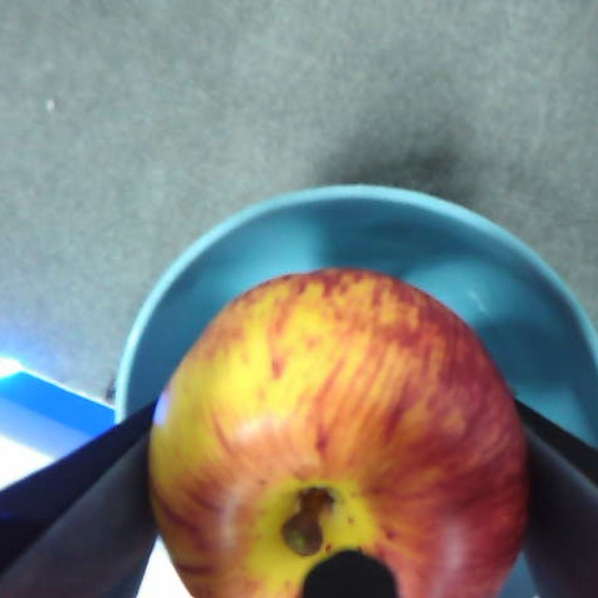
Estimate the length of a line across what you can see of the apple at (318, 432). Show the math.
Actual size ≈ 6.3 cm
Endpoints: (151, 432), (522, 432)
Size in pixels = 522 − 151 = 371 px
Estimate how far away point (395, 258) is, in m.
0.171
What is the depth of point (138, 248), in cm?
19.2
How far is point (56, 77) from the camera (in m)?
0.185
